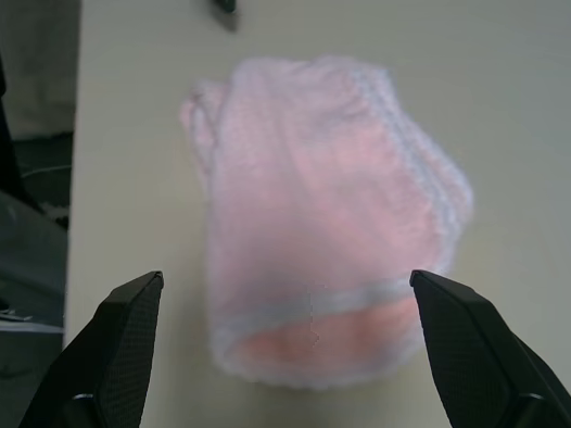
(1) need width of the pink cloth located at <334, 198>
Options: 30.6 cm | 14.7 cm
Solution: 14.7 cm
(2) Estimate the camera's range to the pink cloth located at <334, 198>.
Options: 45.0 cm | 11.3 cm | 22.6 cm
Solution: 22.6 cm
